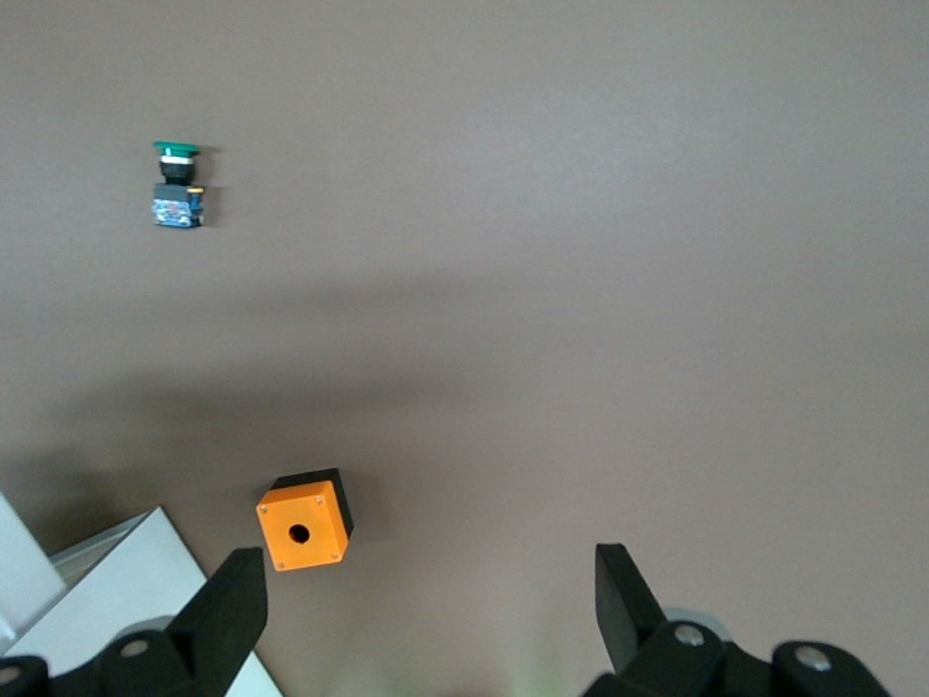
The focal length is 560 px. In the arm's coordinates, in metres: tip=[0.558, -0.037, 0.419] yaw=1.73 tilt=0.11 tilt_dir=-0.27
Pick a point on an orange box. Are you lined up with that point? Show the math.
Orange box: at (305, 516)
Where the gripper would land: (473, 318)
Offset right in the picture ≈ -0.169 m
Offset up in the picture ≈ -0.193 m
Picture right, in the arm's axes = (cos(yaw), sin(yaw)) = (cos(1.73), sin(1.73)) = (-0.159, 0.987)
Picture up, in the arm's axes = (-sin(yaw), cos(yaw)) = (-0.987, -0.159)
Move = offset right · picture right + offset up · picture up = -0.169 · (-0.159, 0.987) + (-0.193) · (-0.987, -0.159) = (0.217, -0.136) m
Goal = tip + move = (0.558, -0.037) + (0.217, -0.136) = (0.775, -0.173) m
Distance to move = √(0.217² + (-0.136)²) = 0.256 m
Lined up (within 0.02 m)? 0.256 ≥ 0.02, so no
